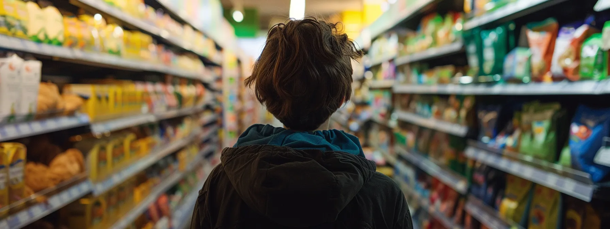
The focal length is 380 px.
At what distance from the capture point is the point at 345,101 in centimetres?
117

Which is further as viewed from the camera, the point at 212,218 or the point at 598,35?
the point at 598,35

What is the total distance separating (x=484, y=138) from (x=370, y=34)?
10.6ft

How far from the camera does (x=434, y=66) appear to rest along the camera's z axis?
3.76 metres

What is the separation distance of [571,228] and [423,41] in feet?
6.72

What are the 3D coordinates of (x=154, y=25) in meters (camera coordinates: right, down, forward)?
(-1.18, -0.70, 2.98)

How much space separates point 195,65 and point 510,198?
11.8 feet

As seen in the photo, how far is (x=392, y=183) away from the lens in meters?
1.06

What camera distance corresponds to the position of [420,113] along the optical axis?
3.53m

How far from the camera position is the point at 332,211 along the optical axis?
898 mm

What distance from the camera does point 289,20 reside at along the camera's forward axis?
108 cm

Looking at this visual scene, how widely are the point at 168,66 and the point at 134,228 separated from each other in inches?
55.5

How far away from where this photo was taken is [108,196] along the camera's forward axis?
92.5 inches

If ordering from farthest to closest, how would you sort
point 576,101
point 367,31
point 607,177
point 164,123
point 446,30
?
point 367,31 > point 164,123 > point 446,30 > point 576,101 > point 607,177

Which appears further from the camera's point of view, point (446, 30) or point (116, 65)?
point (446, 30)

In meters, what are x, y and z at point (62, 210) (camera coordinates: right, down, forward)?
(-1.27, 0.50, 1.98)

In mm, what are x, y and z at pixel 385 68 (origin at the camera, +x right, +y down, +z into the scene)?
(1005, -574, 4750)

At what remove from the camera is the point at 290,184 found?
0.89 m

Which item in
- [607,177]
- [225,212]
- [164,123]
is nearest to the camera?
[225,212]

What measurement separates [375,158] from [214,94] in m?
2.66

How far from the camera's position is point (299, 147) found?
0.99 meters

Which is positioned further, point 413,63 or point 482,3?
point 413,63

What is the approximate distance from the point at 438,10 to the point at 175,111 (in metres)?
2.63
